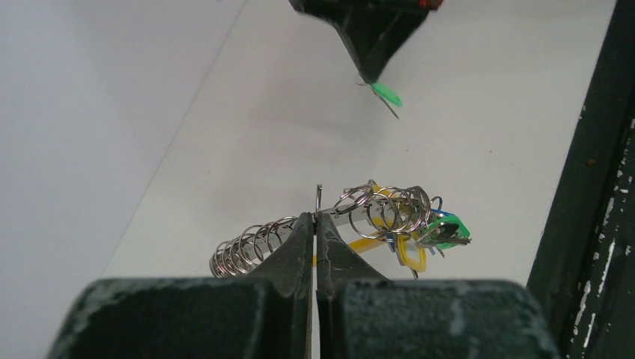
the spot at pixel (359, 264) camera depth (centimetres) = 8.7
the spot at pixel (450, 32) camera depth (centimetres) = 44.5
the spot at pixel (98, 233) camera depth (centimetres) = 65.0
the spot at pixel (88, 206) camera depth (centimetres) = 62.6
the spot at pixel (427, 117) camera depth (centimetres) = 41.6
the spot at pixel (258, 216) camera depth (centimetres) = 50.5
